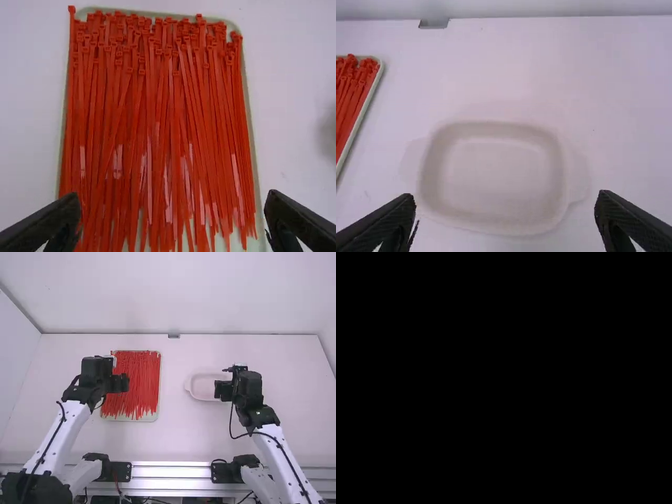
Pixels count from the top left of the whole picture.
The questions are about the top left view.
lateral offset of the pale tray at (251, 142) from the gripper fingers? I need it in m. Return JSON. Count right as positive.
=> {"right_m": 0.115}
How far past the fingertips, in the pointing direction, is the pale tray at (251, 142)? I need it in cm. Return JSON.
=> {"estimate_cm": 18.8}
